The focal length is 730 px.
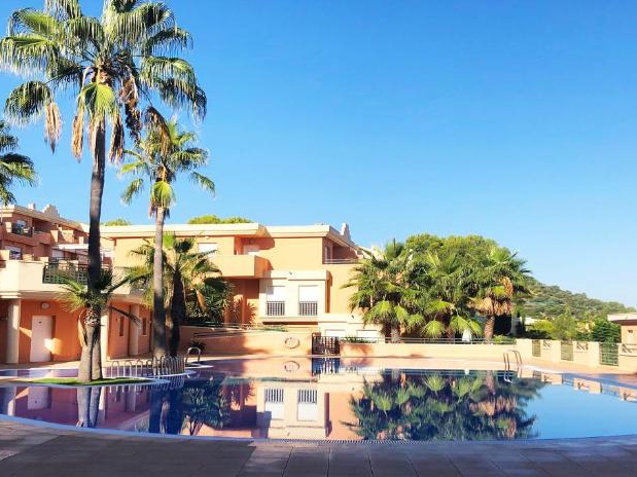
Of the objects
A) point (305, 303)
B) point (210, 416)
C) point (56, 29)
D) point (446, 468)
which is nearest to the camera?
point (446, 468)

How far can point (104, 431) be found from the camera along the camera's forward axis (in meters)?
10.5

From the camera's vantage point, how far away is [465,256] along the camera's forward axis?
4802cm

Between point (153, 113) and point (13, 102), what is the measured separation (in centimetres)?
356

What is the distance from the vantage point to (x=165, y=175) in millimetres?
25766

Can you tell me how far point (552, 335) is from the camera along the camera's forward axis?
48.5 metres

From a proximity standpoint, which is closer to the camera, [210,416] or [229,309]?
[210,416]

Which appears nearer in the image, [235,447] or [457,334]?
[235,447]

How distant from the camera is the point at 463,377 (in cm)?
2442

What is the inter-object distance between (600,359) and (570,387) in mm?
8978

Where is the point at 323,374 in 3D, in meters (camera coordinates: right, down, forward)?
(0.17, 4.67, 24.90)

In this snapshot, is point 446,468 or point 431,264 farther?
point 431,264

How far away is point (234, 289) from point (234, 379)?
21.7 metres

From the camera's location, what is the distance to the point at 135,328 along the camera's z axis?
1333 inches

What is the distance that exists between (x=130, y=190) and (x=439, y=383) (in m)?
12.7

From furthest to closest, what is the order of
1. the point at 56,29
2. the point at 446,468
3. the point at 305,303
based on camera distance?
the point at 305,303 → the point at 56,29 → the point at 446,468

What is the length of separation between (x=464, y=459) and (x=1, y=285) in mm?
21691

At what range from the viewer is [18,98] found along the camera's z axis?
705 inches

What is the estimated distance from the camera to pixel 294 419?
530 inches

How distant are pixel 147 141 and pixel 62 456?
1518 cm

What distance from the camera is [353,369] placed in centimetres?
2818

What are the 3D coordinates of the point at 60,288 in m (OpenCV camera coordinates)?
(-9.34, 1.81, 26.09)

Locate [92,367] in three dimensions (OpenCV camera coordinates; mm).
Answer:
(-5680, 3241, 18120)
